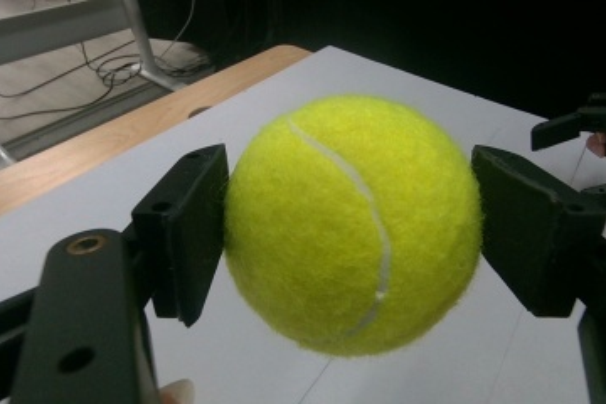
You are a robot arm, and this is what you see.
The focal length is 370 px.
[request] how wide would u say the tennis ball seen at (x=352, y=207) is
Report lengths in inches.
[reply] 2.6 inches
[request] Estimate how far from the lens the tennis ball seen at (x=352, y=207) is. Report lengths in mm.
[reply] 80 millimetres
